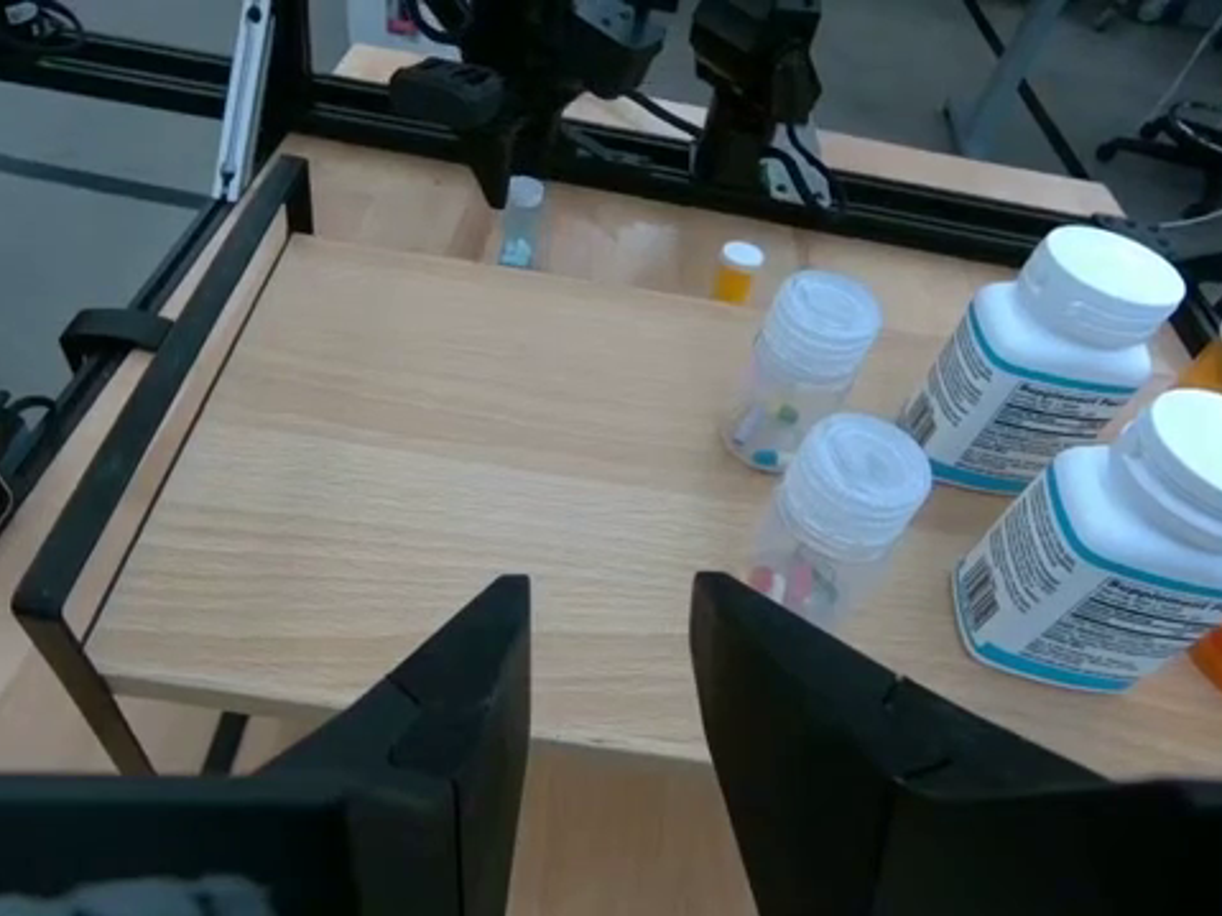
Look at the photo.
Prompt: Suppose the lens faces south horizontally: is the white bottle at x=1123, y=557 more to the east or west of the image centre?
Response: west

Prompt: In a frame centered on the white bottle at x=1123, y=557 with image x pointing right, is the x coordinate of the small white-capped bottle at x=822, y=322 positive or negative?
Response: negative

